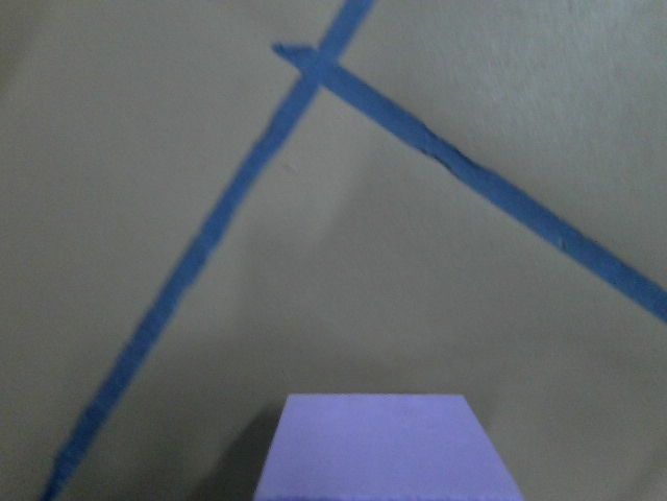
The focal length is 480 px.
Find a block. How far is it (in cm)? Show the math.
Position in the image: (341, 448)
Endpoints: (271, 447), (493, 447)
Span in the image = 493 - 271 = 222 px
True span ≈ 6.2 cm
Distance = focal length · true span / span in the image = 480 · 6.2 / 222 = 13.4 cm
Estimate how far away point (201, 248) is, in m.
0.193
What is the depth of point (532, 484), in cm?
19.2
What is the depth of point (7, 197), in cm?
19.6
